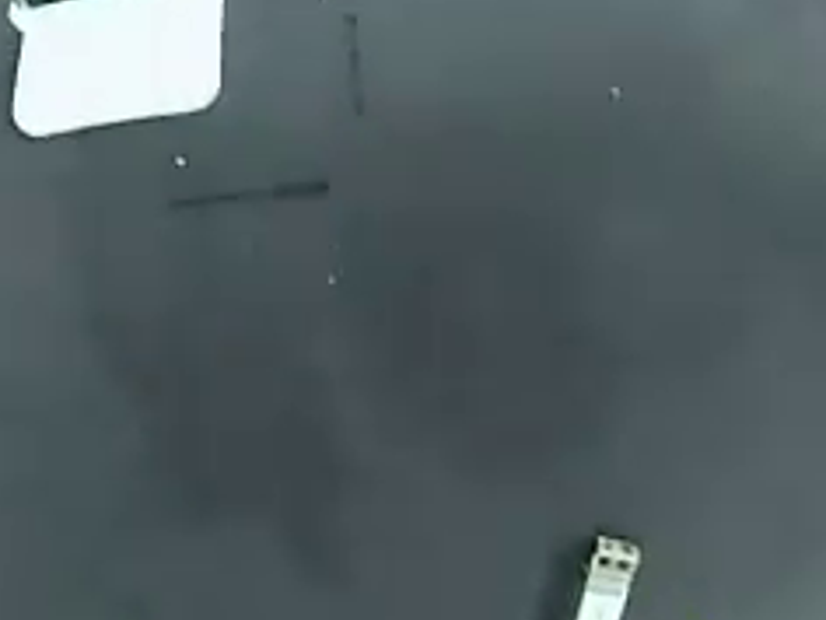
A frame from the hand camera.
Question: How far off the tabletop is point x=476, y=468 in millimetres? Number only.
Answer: 0

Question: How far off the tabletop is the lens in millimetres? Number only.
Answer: 225

